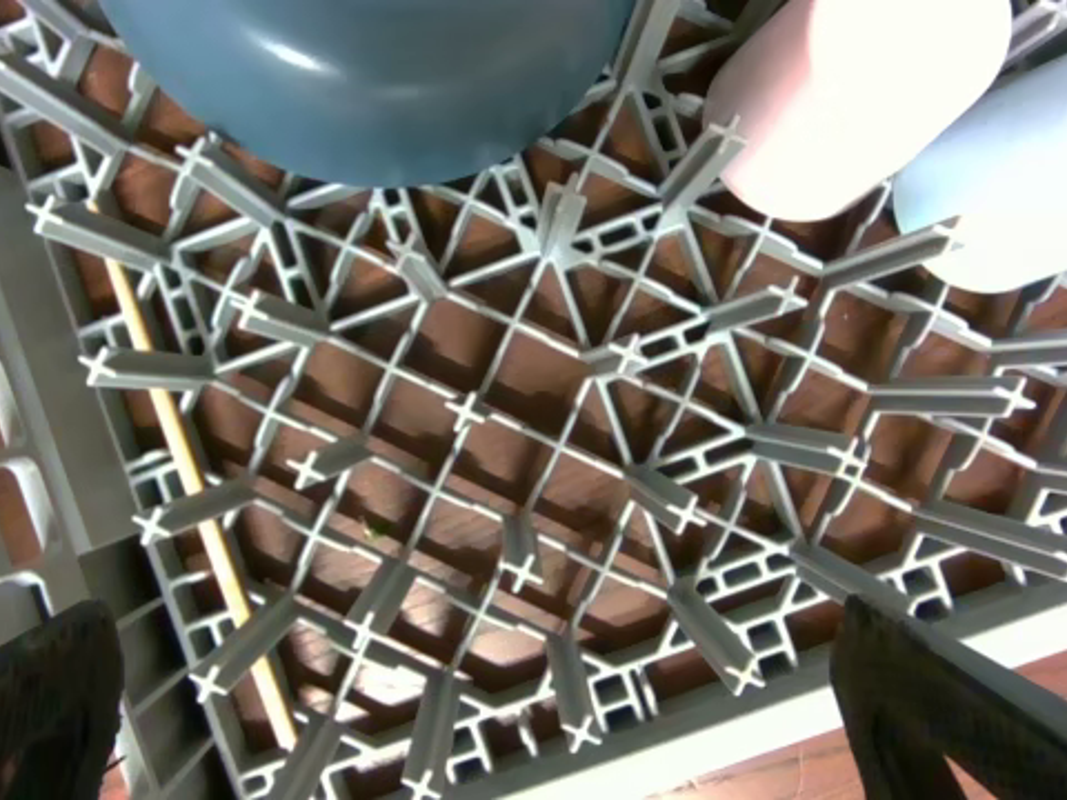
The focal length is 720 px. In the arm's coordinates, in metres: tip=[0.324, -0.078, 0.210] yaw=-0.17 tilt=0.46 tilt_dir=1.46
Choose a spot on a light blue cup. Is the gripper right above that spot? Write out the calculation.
Light blue cup: at (1065, 154)
Going straight down, the gripper lands at: (500, 493)
Gap right in the picture ≈ 0.165 m
Gap up in the picture ≈ 0.109 m
Picture right, in the arm's axes = (cos(yaw), sin(yaw)) = (cos(-0.17), sin(-0.17)) = (0.986, -0.169)
Picture up, in the arm's axes = (-sin(yaw), cos(yaw)) = (0.169, 0.986)
Move = gap right · picture right + gap up · picture up = 0.165 · (0.986, -0.169) + 0.109 · (0.169, 0.986) = (0.181, 0.080) m
Goal = tip + move = (0.324, -0.078) + (0.181, 0.080) = (0.505, 0.002) m
Distance to move = √(0.181² + 0.080²) = 0.198 m
Lined up (within 0.02 m)? 0.198 ≥ 0.02, so no
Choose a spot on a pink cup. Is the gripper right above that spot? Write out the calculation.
Pink cup: at (854, 101)
Going straight down, the gripper lands at: (500, 493)
Gap right in the picture ≈ 0.104 m
Gap up in the picture ≈ 0.125 m
Picture right, in the arm's axes = (cos(yaw), sin(yaw)) = (cos(-0.17), sin(-0.17)) = (0.986, -0.169)
Picture up, in the arm's axes = (-sin(yaw), cos(yaw)) = (0.169, 0.986)
Move = gap right · picture right + gap up · picture up = 0.104 · (0.986, -0.169) + 0.125 · (0.169, 0.986) = (0.124, 0.106) m
Goal = tip + move = (0.324, -0.078) + (0.124, 0.106) = (0.448, 0.028) m
Distance to move = √(0.124² + 0.106²) = 0.163 m
Lined up (within 0.02 m)? 0.163 ≥ 0.02, so no
